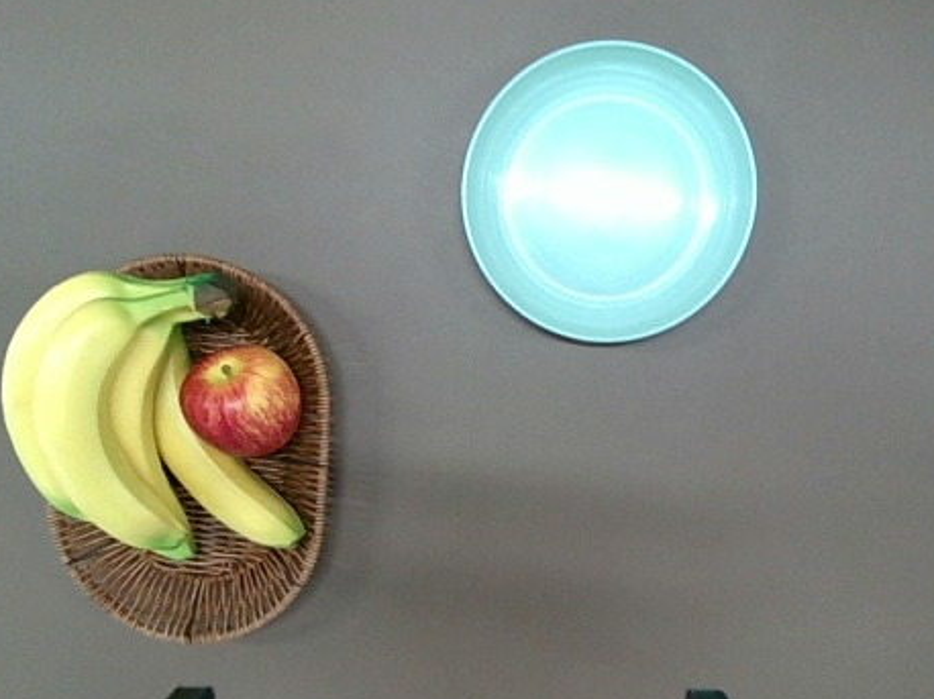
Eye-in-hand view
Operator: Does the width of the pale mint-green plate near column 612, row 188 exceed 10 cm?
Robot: Yes.
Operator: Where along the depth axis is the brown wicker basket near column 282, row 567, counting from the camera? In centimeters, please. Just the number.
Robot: 57.9
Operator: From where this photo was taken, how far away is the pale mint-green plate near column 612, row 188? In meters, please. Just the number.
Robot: 0.547
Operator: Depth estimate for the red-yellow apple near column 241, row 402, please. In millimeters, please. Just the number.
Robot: 511
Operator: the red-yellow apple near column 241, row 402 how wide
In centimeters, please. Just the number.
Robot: 7.5
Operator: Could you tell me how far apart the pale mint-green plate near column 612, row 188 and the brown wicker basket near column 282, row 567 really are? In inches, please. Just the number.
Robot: 14.2
